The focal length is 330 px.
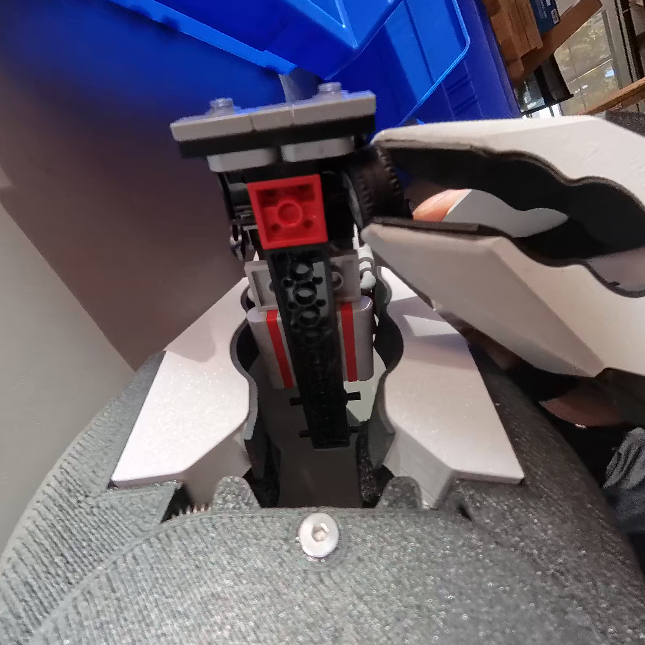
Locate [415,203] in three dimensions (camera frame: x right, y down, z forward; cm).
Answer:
(9.5, -12.1, 33.3)

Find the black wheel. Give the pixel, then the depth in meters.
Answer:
[378, 187], 0.072 meters

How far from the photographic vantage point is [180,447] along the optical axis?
2.66 inches

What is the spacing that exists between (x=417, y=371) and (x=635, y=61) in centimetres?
732.3

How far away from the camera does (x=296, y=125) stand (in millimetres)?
65

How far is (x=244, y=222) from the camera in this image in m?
0.08

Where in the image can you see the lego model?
(299,258)

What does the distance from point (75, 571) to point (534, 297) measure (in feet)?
0.32

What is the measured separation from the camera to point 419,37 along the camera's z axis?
0.20 meters

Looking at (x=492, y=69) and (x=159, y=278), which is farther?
(x=492, y=69)

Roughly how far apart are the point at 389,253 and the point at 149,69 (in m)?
0.15

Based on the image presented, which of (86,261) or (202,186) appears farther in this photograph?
(202,186)

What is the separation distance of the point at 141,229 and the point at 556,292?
5.34 inches

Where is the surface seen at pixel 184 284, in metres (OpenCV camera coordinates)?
(-0.056, -0.016, 0.134)

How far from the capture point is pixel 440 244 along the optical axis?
72 millimetres

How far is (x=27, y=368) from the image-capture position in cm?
9.2

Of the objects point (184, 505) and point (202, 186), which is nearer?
point (184, 505)

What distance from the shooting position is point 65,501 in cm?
5.9

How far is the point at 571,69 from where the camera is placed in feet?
15.62
